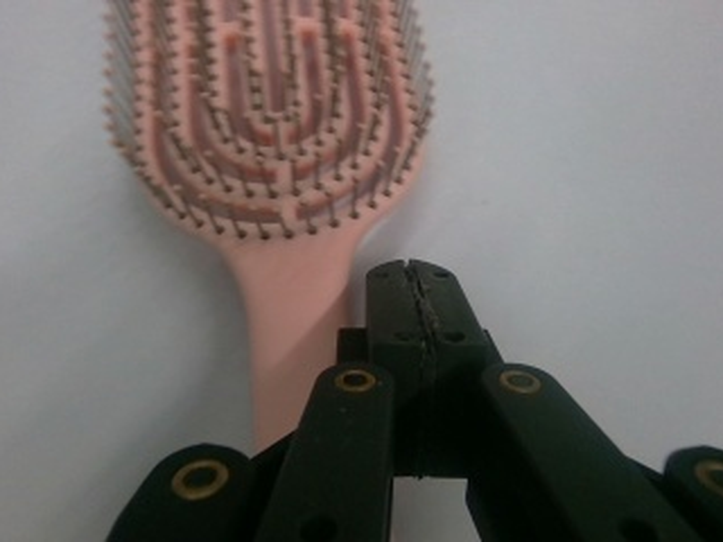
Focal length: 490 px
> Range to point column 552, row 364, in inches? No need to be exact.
Approx. 5 in
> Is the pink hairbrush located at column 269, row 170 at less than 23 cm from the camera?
Yes
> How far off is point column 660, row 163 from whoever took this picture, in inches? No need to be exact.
Approx. 5 in
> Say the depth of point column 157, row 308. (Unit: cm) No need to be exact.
Approx. 12 cm
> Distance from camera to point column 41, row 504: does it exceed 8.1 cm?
Yes
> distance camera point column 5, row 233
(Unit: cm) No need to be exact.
Approx. 12 cm
